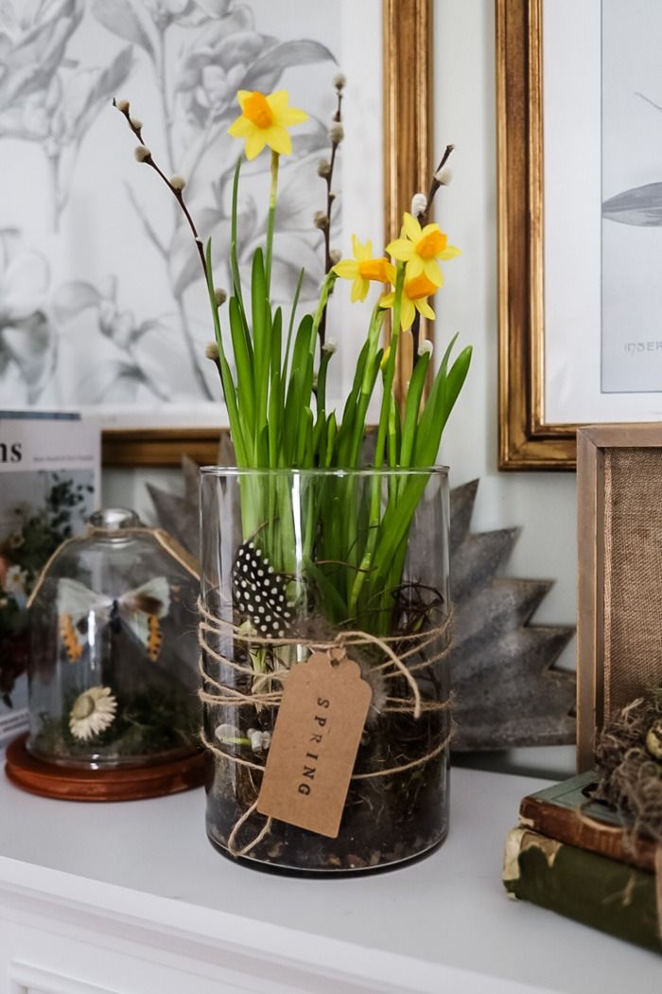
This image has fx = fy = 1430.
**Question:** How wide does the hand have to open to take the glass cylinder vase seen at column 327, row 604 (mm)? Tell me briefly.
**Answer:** Around 120 millimetres, I'd say.

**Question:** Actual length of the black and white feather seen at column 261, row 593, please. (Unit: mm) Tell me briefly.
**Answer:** Best guess, 49 millimetres.

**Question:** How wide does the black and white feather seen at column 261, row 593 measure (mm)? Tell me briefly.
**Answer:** Somewhere near 27 millimetres.

